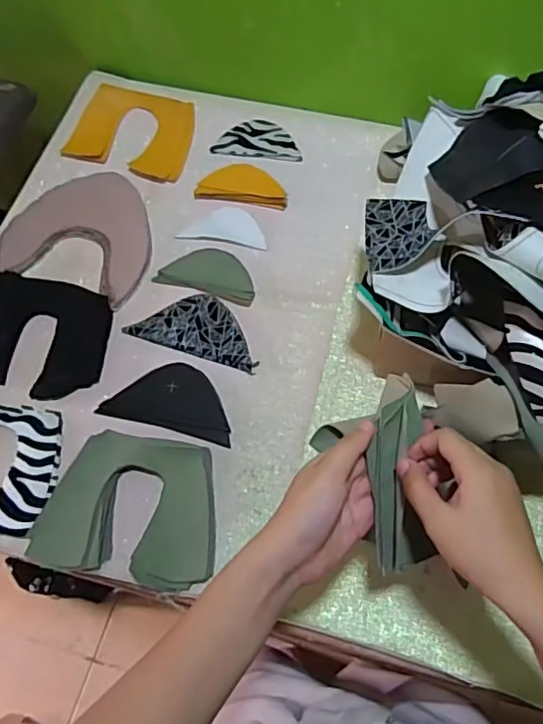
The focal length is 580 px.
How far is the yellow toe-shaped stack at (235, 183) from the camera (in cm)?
70.7
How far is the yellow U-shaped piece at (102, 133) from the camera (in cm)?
74.3
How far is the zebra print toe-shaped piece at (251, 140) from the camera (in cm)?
74.3
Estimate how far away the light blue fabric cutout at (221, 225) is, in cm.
69.5
